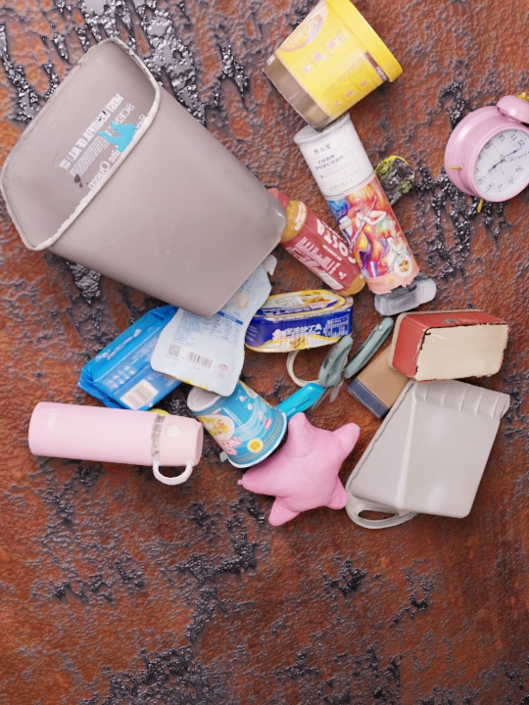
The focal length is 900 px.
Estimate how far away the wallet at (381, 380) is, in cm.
129.4
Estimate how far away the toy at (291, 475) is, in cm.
128.2
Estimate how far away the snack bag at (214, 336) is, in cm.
107.4
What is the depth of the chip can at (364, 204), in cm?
107.6
